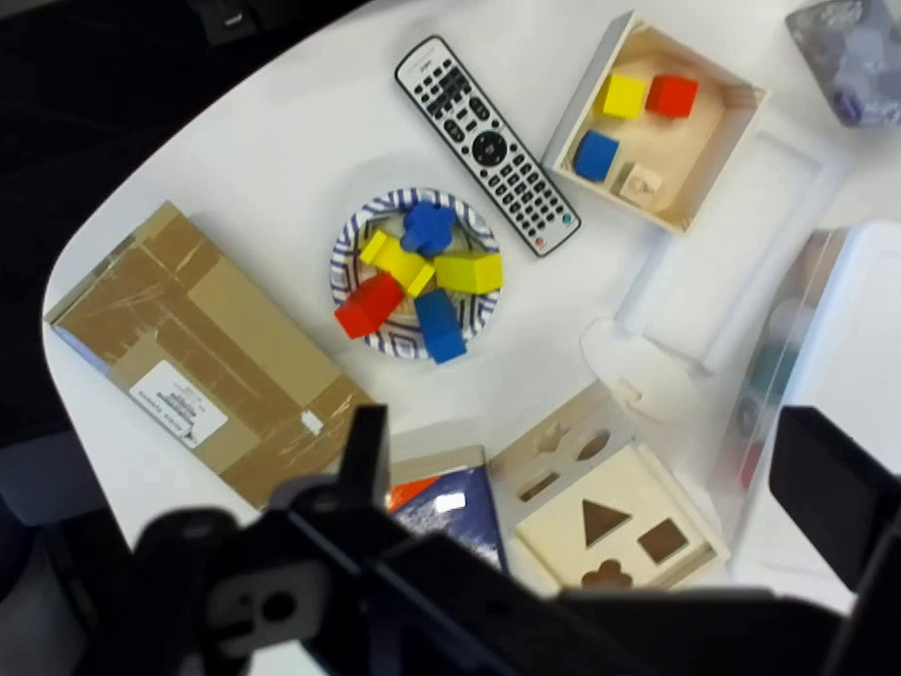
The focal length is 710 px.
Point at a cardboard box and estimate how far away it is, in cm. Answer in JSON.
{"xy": [164, 317], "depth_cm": 60.0}
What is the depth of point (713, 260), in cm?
66.4
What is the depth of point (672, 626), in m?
0.09
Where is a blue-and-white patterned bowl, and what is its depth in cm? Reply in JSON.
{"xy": [397, 338], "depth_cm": 64.8}
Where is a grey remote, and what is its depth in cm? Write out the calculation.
Position in the image: (441, 88)
Opposite edges: (412, 51), (564, 241)
Span in pixels = √((564 − 412)² + (241 − 51)²) = 243 px
Real span ≈ 20.6 cm
Distance from the camera = focal length × real span / span in pixels = 710 × 20.6 / 243 = 60.2 cm
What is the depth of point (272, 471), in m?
0.66
